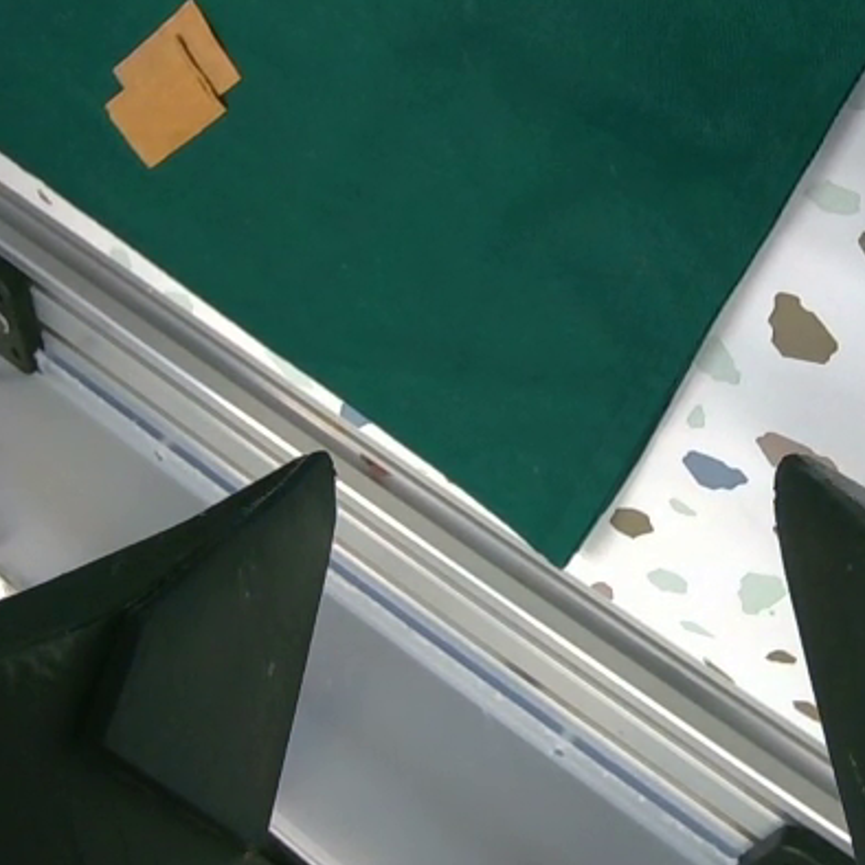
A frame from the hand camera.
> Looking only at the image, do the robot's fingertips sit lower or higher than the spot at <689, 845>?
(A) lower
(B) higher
(B) higher
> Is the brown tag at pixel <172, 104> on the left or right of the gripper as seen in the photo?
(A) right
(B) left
(B) left
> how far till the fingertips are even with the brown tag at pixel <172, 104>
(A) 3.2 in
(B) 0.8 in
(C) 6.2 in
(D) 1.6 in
(C) 6.2 in
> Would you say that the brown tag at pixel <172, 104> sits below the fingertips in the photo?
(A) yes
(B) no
(B) no
